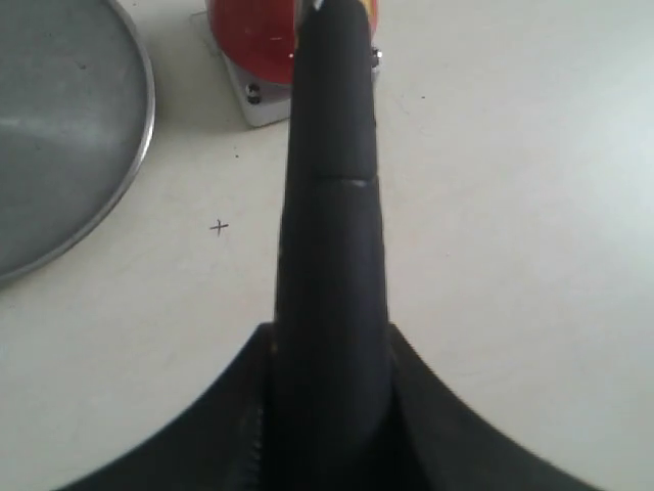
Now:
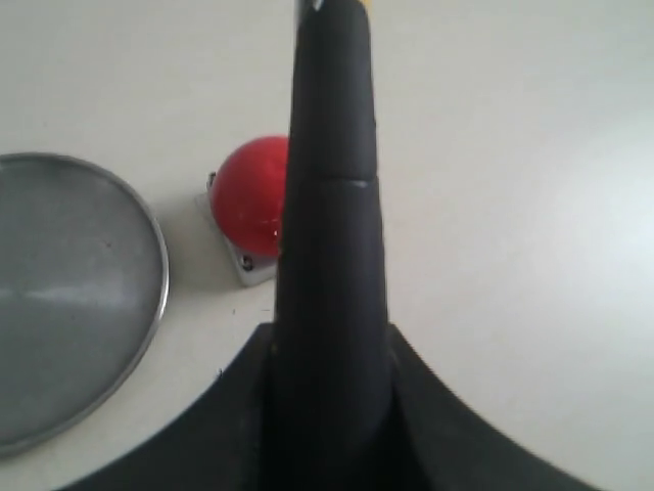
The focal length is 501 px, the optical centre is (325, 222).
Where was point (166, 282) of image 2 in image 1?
[151, 116]
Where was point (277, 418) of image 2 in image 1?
on the gripper
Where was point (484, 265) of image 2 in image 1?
[548, 118]
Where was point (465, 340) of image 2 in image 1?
[516, 205]
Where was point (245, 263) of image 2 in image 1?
[252, 93]
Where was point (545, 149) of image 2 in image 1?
out of view
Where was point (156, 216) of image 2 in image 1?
[142, 36]
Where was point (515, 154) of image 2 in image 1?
out of view
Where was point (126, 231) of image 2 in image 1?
[103, 50]
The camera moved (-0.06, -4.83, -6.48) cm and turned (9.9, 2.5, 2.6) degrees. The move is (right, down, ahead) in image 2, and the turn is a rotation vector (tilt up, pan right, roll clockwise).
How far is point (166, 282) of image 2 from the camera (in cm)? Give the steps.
Match in image 1: (151, 116)
Lens distortion: small
Without the rotation = (151, 116) rotated by (-9.9, -2.5, -2.6) degrees = (127, 211)
Shift in y = 211 - 282 = -71 px
Pixels from centre = 211 - 222 = -11 px
Depth = (focal length × move down - pixels from centre × move ahead) / shift = (501 × (-4.83) - (-11) × (-6.48)) / (-71) = (-2419.83 - 71.28) / (-71) = -2491.11 / (-71) = 35.1 cm
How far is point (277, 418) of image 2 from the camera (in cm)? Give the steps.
Match in image 1: it moves with the camera, so can't triangulate
Depth ≈ 7.7 cm
